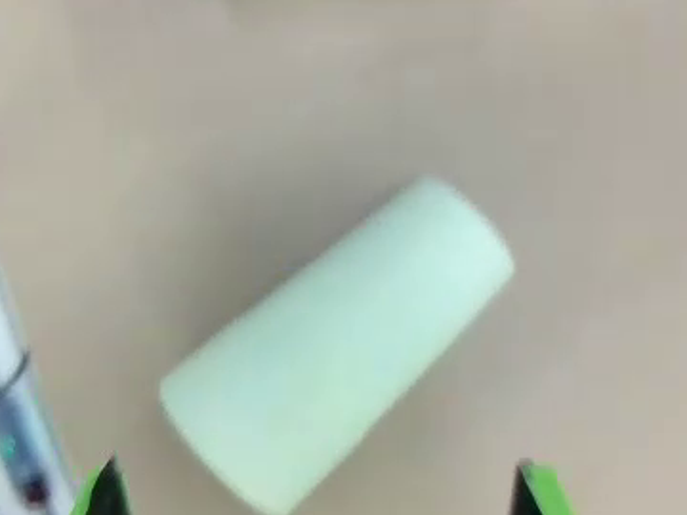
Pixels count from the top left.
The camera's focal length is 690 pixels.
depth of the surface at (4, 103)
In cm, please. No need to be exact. 35 cm
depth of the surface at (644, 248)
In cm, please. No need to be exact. 37 cm
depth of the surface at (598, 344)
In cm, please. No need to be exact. 37 cm
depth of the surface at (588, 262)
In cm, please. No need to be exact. 37 cm
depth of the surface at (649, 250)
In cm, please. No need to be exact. 37 cm
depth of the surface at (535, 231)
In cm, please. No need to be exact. 37 cm
